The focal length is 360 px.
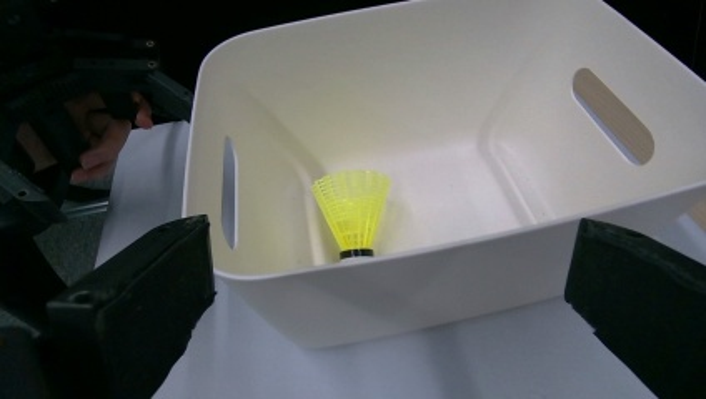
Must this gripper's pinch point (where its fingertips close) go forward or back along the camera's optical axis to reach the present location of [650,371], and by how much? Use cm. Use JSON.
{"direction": "back", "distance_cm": 4.3}

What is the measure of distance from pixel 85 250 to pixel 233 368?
112.8 cm

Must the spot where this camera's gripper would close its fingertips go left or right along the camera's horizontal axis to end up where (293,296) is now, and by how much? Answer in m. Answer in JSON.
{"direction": "left", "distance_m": 0.035}

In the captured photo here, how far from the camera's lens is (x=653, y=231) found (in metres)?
0.185

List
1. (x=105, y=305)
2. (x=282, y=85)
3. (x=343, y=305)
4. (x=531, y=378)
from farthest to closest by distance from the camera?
1. (x=282, y=85)
2. (x=531, y=378)
3. (x=343, y=305)
4. (x=105, y=305)

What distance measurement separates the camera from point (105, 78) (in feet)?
0.789

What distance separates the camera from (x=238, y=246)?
0.704 feet

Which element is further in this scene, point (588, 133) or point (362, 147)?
point (362, 147)

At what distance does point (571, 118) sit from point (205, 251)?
0.935 feet

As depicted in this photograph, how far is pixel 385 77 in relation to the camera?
0.295m

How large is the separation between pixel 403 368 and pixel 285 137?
8.00 inches

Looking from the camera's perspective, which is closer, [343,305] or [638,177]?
[343,305]

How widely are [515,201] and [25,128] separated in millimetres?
377

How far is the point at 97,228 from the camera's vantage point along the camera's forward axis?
114.8 cm

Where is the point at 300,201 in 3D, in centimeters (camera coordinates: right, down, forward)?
(-4.6, 0.2, 32.5)

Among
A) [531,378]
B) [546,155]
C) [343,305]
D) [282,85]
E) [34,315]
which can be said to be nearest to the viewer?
[343,305]

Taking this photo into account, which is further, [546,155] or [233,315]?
[546,155]

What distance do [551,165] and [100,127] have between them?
37.0 cm

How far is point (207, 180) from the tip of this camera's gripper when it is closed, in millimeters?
116

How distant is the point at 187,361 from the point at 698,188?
31.5 cm

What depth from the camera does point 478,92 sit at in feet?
1.056

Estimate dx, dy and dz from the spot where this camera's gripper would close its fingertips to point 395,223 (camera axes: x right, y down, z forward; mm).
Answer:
(29, 15, 204)

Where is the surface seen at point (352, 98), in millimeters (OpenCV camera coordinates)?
(0, -84, 302)

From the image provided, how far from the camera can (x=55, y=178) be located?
0.304m

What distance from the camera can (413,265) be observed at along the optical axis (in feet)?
0.486

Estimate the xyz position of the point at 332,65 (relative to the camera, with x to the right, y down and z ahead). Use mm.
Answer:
(-15, -102, 277)

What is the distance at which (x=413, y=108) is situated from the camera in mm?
323
